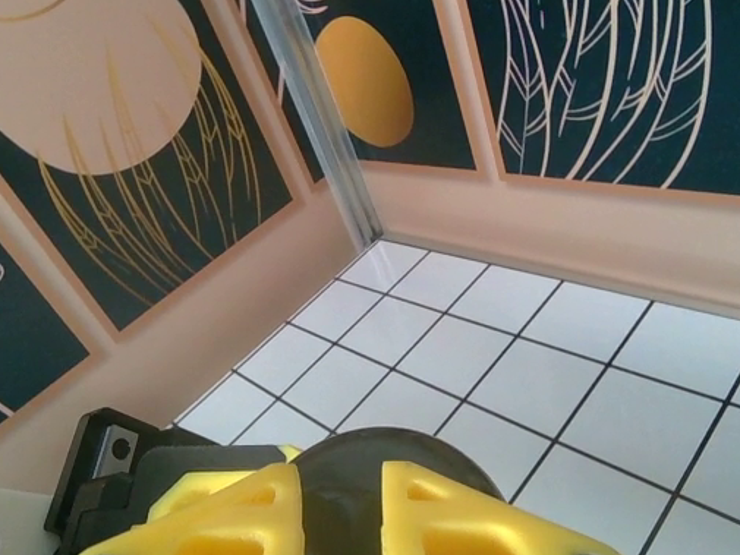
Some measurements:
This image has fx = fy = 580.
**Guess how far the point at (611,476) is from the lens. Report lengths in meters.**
0.478 m.

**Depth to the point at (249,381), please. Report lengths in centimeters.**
72.2 cm.

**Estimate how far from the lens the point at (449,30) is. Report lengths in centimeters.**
62.0 cm.

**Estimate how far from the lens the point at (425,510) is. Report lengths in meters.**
0.074 m.

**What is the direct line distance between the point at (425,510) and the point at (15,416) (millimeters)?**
712 mm.

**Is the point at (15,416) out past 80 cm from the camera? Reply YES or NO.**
NO.

